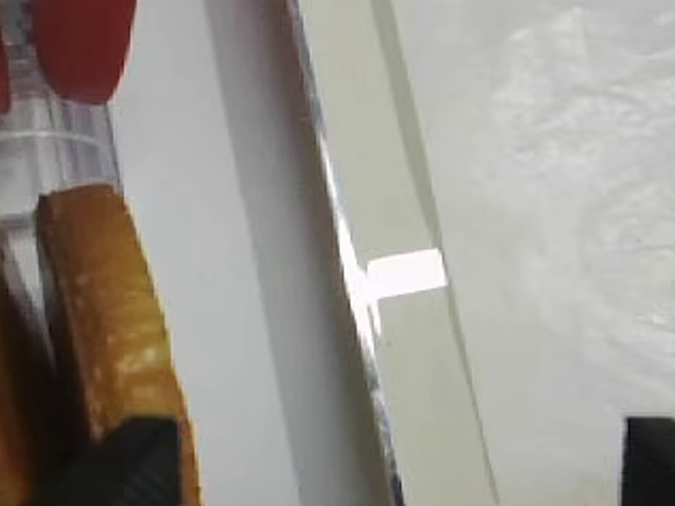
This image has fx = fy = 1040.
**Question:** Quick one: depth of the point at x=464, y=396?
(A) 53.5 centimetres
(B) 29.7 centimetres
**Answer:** B

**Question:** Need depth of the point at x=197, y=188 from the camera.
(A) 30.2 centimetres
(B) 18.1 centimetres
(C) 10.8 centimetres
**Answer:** A

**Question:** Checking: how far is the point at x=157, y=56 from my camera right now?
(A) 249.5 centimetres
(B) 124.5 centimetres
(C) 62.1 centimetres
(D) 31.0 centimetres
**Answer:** D

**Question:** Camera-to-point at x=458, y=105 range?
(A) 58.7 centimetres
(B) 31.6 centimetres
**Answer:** B

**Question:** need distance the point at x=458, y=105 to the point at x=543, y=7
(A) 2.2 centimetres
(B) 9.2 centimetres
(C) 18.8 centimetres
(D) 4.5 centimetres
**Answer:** D

